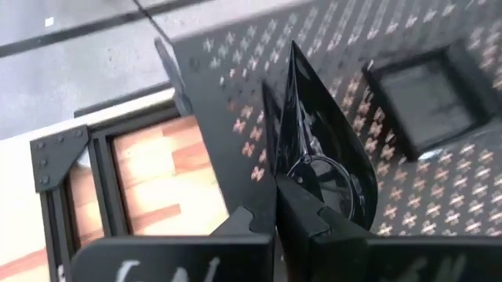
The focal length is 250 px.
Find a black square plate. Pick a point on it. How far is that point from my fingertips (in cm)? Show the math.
Where the fingertips would meet: at (276, 187), depth ≈ 11.0 cm
Black square plate: at (433, 90), depth ≈ 15.4 cm
Ahead = object depth − fingertip depth = 15.4 − 11.0 = 4.4 cm
Right of the fingertips ≈ 10.1 cm
Down from the fingertips ≈ -5.2 cm
Total distance = √(ahead² + right² + down²) = √(4.4² + 10.1² + (-5.2)²) = 12.2 cm
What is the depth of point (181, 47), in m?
0.17
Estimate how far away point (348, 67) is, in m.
0.17
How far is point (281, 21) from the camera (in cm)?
18.0
